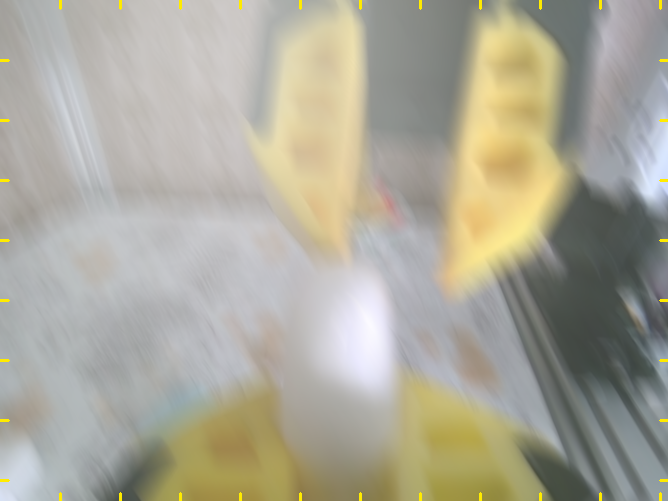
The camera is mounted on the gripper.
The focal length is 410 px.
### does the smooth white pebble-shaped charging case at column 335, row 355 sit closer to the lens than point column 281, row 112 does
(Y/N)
Y.

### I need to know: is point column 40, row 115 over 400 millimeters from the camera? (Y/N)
Y.

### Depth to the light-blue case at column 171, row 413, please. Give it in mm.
About 307 millimeters.

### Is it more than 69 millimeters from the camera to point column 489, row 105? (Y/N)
Y.

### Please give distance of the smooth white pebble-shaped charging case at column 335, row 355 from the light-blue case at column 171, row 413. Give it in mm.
About 297 millimeters.

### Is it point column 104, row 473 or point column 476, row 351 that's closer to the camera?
Point column 104, row 473.

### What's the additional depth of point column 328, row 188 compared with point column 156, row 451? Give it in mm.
About 32 millimeters.

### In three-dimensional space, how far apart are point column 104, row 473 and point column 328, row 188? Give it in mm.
About 313 millimeters.

